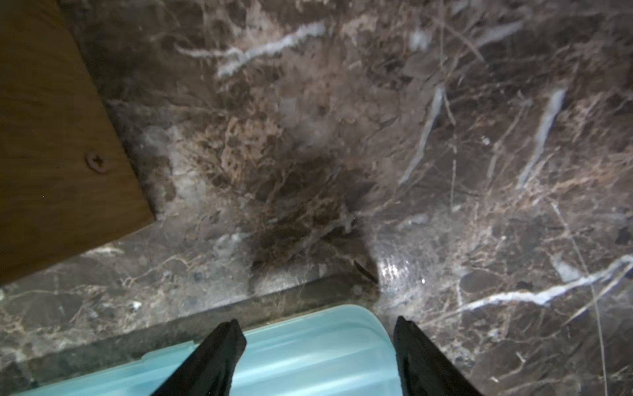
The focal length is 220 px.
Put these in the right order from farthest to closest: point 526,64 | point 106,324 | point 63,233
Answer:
point 106,324, point 526,64, point 63,233

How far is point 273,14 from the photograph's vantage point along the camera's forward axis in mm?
91

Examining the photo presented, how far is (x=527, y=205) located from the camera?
105mm

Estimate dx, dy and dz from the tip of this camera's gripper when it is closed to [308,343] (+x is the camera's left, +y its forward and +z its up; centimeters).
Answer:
(0.3, 2.2, -1.9)

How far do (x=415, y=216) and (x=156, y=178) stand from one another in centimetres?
12.3

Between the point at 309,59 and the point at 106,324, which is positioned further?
the point at 106,324

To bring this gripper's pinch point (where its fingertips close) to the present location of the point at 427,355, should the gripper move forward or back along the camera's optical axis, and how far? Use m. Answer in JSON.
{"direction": "back", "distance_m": 0.025}

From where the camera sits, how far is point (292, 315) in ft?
0.383

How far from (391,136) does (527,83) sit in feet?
0.200

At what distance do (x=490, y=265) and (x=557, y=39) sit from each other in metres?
0.096

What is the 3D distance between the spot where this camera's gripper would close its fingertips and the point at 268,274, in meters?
0.033

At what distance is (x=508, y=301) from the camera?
11.5cm

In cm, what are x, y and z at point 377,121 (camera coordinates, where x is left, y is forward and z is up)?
(-2.9, 9.9, 3.3)

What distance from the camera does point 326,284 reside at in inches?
4.46

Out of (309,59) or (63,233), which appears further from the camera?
(309,59)

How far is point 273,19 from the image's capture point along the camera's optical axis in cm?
9.2

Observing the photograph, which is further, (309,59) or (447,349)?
(447,349)

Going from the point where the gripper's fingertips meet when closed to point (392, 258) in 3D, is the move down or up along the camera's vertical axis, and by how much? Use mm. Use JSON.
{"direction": "up", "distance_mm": 24}

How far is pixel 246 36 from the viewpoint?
0.304 ft

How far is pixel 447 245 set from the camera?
10.9 centimetres

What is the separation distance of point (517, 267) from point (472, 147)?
2.46 inches

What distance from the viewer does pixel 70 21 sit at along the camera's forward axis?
0.091m

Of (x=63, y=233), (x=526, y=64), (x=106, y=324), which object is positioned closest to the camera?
(x=63, y=233)

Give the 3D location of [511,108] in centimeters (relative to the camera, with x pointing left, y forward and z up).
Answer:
(-8.7, 9.7, 3.8)

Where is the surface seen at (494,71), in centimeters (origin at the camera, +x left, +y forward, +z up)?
(-7.7, 9.5, 5.2)

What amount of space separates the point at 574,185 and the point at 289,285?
0.467 feet
